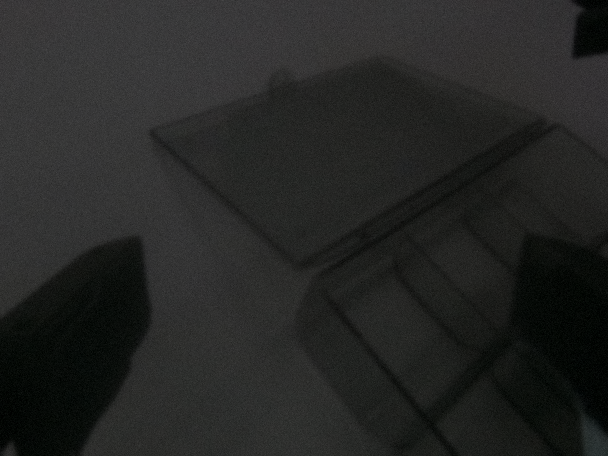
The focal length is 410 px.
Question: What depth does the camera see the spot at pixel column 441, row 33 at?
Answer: 13.9 inches

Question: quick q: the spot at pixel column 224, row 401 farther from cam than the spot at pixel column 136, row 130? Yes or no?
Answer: No

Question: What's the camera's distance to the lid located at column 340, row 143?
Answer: 9.8 inches

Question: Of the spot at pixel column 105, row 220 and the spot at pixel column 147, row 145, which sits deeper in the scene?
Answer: The spot at pixel column 147, row 145

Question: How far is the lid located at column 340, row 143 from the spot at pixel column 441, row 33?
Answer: 7.1 inches

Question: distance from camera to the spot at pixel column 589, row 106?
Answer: 13.4 inches

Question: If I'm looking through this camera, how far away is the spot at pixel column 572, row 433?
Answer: 7.1 inches

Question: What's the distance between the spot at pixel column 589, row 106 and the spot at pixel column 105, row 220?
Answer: 14.6 inches

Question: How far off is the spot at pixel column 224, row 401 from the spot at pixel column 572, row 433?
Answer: 5.9 inches

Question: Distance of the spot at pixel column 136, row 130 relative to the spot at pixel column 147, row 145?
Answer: 0.5 inches

